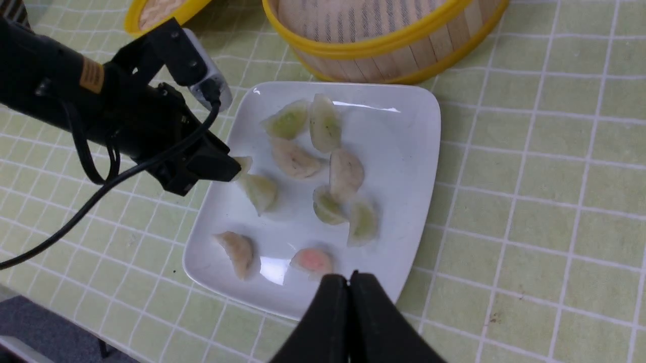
- Is it the plate located at [404, 150] or point [18, 140] that's closer to the camera?
Options: point [18, 140] | the plate located at [404, 150]
- the plate located at [404, 150]
- I'd like the distance from the camera to point [623, 244].
Options: 50.4 cm | 22.7 cm | 33.8 cm | 75.2 cm
- 33.8 cm
- From the plate located at [404, 150], how far is point [427, 251]?
Options: 9.8 cm | 17.3 cm
- 9.8 cm
- How do point [83, 112] and point [302, 275] compare, which is closer to the camera?
Options: point [302, 275] | point [83, 112]
- point [83, 112]
